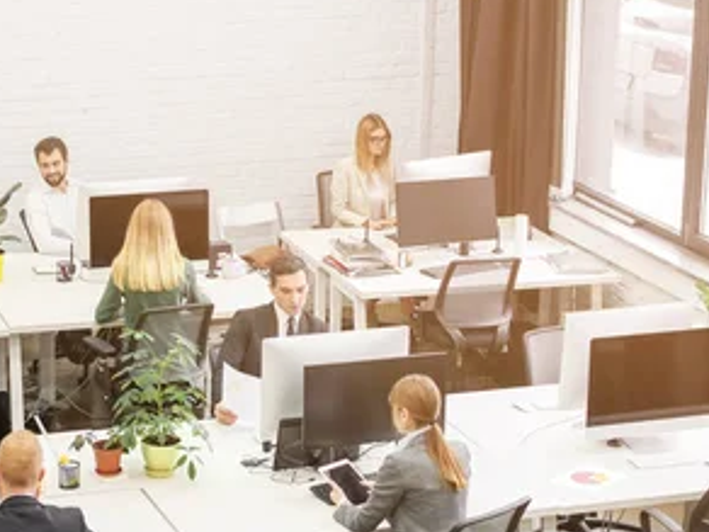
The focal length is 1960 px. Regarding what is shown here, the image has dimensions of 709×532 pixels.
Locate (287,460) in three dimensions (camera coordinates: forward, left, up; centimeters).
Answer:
(733, 25, -73)

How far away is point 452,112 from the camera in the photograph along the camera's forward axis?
11.7 metres

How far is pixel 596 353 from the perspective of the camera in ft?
24.7

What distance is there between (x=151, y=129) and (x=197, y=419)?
10.5ft

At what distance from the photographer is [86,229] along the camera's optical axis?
9434 mm

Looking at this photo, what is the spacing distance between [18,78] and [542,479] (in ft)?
15.1

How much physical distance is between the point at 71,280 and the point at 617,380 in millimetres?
3203

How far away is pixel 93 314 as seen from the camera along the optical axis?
9.13 meters

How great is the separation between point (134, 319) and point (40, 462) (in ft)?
7.55

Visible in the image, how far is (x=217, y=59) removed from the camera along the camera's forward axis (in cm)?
1115

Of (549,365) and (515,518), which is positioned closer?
(515,518)

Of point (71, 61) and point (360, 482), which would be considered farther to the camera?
point (71, 61)

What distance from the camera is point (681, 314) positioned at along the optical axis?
25.8 feet

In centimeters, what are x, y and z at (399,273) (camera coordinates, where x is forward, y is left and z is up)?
(990, -23, -4)

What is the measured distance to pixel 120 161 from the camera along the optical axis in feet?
36.4

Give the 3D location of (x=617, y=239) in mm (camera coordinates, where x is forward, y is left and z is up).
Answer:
(10344, -1372, 139)

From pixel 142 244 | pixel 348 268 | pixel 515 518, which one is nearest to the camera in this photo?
pixel 515 518

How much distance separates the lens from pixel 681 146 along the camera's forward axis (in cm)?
1031

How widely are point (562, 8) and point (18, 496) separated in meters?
5.71

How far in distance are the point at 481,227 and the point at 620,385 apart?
8.57 feet

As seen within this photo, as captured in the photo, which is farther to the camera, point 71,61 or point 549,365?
point 71,61

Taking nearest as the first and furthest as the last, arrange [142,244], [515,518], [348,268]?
[515,518]
[142,244]
[348,268]

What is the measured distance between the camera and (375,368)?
284 inches
